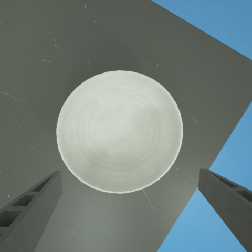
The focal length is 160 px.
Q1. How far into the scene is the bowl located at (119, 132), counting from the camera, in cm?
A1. 28.6 cm.

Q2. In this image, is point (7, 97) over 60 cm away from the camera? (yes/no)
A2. No.

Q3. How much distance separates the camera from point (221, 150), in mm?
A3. 1362 mm.

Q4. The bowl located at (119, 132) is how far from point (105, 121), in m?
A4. 0.031 m.

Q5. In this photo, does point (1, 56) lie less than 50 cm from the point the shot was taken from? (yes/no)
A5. Yes.

